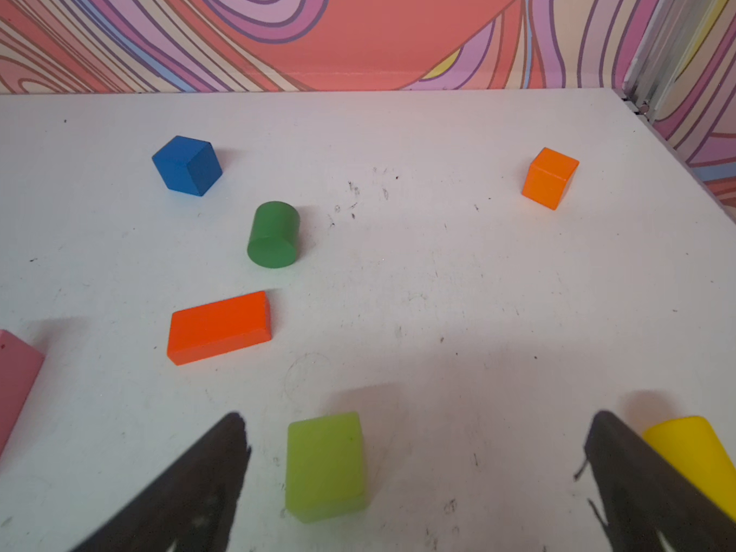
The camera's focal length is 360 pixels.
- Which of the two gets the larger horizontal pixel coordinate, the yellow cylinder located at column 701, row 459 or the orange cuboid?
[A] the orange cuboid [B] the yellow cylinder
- B
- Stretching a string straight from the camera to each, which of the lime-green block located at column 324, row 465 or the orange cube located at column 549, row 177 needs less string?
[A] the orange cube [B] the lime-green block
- B
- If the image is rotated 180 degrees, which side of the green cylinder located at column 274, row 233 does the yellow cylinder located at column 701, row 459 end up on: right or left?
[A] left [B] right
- A
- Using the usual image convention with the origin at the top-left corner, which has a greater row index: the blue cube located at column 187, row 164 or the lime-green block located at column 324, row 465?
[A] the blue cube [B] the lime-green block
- B
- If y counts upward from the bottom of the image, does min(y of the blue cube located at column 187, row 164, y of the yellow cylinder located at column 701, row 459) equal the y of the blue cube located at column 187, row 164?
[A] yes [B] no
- B
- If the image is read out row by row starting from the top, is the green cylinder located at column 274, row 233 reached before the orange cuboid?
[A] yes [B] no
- A
